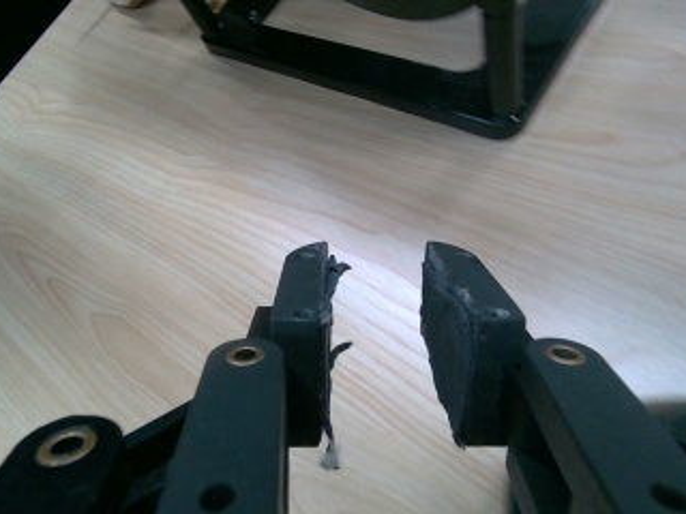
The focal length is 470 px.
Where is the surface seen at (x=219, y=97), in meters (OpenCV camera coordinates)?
(-0.093, -0.121, 0.350)

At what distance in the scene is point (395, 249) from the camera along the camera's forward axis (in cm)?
24.9

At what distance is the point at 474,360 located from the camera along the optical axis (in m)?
0.08

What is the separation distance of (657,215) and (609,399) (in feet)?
0.62

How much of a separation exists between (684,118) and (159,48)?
392 mm

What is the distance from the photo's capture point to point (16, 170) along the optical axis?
0.41 metres

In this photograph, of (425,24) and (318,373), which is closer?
(318,373)

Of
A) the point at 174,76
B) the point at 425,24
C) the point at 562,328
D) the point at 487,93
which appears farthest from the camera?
the point at 174,76

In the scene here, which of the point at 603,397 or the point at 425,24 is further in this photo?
the point at 425,24

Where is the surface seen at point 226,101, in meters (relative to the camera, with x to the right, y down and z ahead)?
(-0.087, -0.116, 0.346)

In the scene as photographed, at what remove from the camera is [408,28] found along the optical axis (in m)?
0.31

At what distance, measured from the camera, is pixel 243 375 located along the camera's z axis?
0.07 m

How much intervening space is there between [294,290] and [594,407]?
0.05 m

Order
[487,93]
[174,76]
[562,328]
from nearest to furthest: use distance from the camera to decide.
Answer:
[562,328], [487,93], [174,76]

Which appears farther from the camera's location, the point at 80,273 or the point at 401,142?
the point at 80,273

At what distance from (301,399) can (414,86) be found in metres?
0.24

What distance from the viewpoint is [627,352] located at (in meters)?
0.19

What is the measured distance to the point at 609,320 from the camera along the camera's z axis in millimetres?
201

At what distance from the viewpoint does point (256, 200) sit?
0.30m

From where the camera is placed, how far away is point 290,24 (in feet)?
1.17

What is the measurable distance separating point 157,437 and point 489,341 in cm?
5.2

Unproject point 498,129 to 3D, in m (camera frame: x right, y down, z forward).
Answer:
(0.083, -0.068, 0.249)
